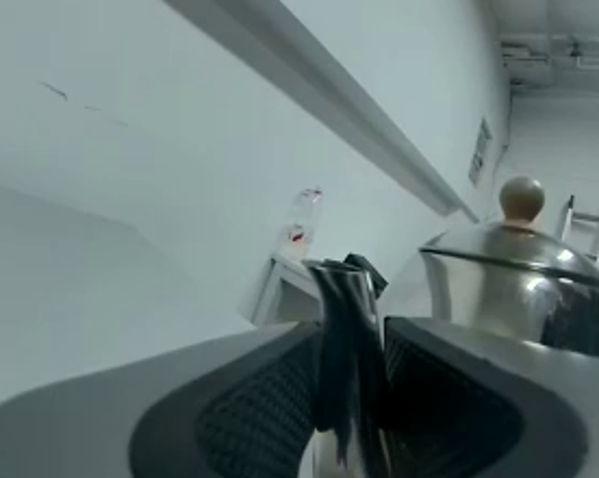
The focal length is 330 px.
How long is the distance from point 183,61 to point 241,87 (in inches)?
8.29

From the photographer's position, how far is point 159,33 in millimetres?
747

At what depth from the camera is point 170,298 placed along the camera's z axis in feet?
1.692

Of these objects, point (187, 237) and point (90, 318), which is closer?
point (90, 318)

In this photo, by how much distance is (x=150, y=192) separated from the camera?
0.906 metres

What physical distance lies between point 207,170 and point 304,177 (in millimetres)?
432

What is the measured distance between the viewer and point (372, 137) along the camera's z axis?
1.540m

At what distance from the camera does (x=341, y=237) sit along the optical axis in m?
1.612

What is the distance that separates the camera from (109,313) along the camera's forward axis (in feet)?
1.264

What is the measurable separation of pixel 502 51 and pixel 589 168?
1.469 m

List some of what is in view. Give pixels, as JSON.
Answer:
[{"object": "curved metal spout", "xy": [346, 363]}]

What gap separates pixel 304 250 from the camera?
4.326ft

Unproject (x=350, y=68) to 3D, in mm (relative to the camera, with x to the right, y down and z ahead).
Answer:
(171, -610, 1059)

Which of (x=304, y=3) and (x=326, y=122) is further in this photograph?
(x=326, y=122)

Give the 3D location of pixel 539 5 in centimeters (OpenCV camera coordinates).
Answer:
(186.0, -179.2, 170.8)

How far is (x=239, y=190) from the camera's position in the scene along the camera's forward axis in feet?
3.652

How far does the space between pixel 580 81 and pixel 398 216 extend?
269.0cm

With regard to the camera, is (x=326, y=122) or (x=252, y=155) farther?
(x=326, y=122)
